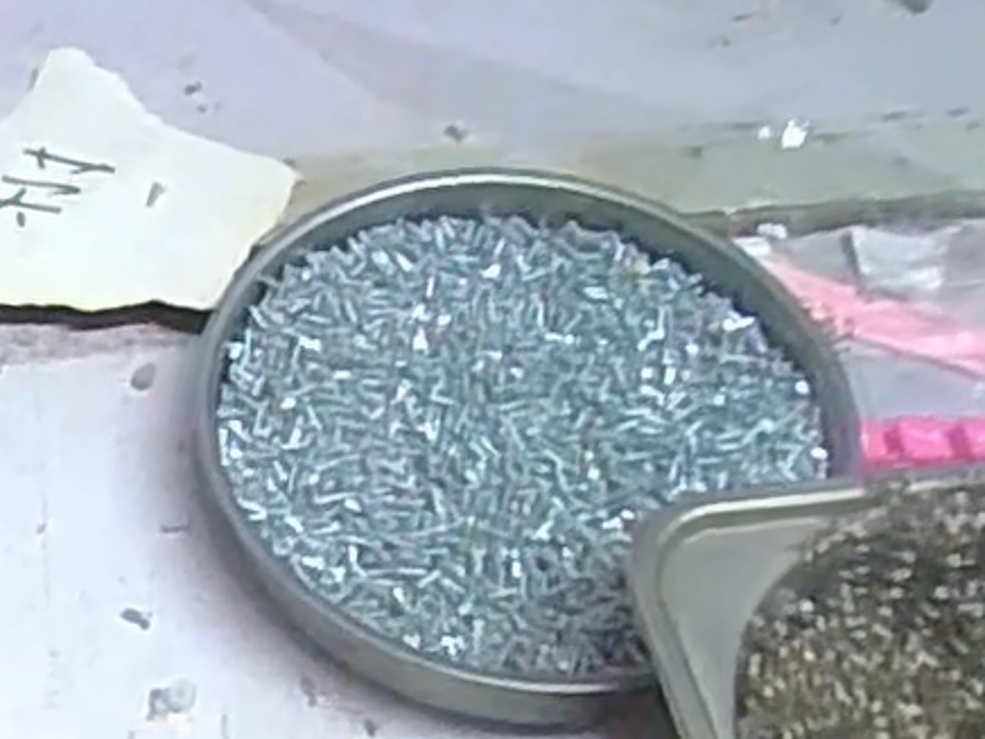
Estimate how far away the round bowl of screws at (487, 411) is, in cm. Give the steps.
Edge pixels: (199, 444), (859, 444)
True size ≈ 14.6 cm
Size in pixels = 859 - 199 = 660 px
Focal length ≈ 1480 px
Distance = focal length * true size / size in pixels = 1480 * 14.6 / 660 = 32.7 cm
